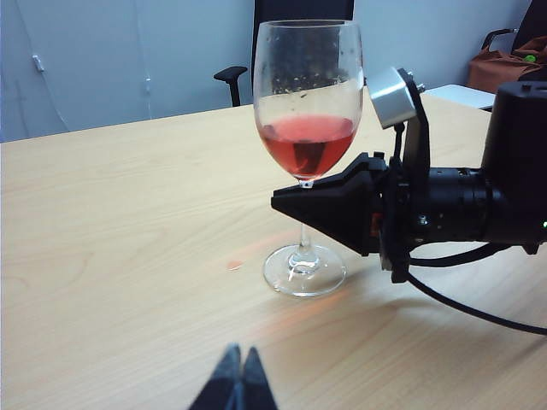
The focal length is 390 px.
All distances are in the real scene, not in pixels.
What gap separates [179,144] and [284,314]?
40.6 centimetres

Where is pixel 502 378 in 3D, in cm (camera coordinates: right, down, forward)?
(15.0, 11.7, 26.4)

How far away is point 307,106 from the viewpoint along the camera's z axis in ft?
0.763

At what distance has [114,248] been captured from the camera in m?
0.386

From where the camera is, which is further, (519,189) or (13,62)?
(13,62)

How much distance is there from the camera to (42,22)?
1.565 metres

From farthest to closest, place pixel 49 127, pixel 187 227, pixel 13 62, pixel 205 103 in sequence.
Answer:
pixel 205 103
pixel 49 127
pixel 13 62
pixel 187 227

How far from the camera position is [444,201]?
0.836ft

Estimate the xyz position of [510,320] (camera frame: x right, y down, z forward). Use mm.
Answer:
(183, 91, 310)

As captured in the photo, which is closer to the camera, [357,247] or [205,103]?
[357,247]

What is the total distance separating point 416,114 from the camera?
0.784ft

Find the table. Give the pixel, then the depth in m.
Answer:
(112, 231), 0.412 m

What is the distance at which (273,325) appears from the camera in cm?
30.1

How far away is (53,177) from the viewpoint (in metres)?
0.522

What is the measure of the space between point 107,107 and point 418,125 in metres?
1.891

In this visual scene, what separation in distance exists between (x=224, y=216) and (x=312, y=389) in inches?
9.08

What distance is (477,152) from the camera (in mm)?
614

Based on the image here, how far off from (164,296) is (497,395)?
0.255 meters
